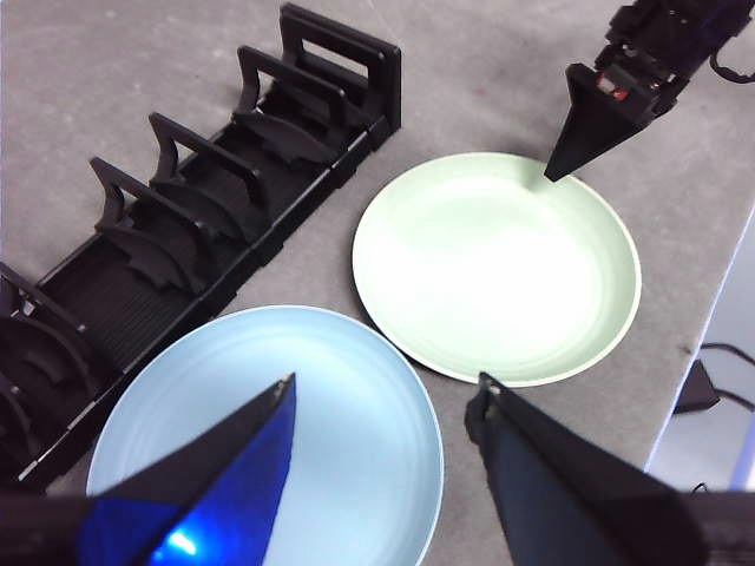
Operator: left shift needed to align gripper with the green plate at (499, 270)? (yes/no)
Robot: no
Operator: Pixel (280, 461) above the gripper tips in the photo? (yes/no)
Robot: no
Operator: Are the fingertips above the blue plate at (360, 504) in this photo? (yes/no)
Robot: yes
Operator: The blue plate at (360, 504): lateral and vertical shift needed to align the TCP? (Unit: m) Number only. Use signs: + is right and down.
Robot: [-0.015, 0.156]
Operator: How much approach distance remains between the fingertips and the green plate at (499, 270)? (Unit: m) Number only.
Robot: 0.259
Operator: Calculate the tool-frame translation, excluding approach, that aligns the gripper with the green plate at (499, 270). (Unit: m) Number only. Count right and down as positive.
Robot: [0.084, 0.058]
